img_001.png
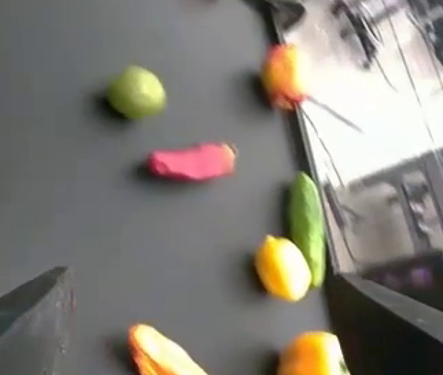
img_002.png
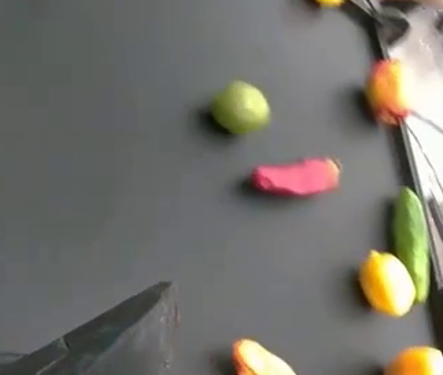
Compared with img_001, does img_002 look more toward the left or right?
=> Left.
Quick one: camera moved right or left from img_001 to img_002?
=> Left.
